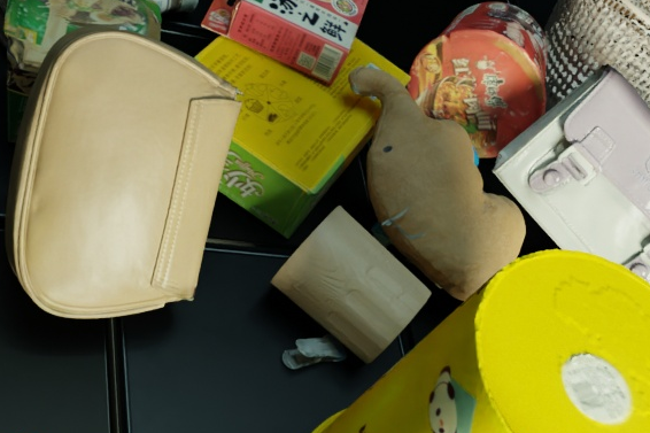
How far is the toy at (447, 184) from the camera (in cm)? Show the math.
Edges: (350, 72), (492, 277)
Physical span ~ 21.6 cm
Span in the image = sqrt((492 - 350)**2 + (277 - 72)**2) = 249 px
Focal length ~ 1050 px
Depth = focal length * physical span / span in the image = 1050 * 21.6 / 249 = 91.1 cm
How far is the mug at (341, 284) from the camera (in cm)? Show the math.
Edges: (302, 241), (404, 329)
Physical span ~ 11.1 cm
Span in the image = sqrt((404 - 302)**2 + (329 - 241)**2) = 135 px
Depth = focal length * physical span / span in the image = 1050 * 11.1 / 135 = 86.3 cm
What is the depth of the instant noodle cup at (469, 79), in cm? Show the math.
Edges: (428, 116), (533, 17)
Physical span ~ 14.4 cm
Span in the image = sqrt((533 - 428)**2 + (116 - 17)**2) = 144 px
Depth = focal length * physical span / span in the image = 1050 * 14.4 / 144 = 105.0 cm
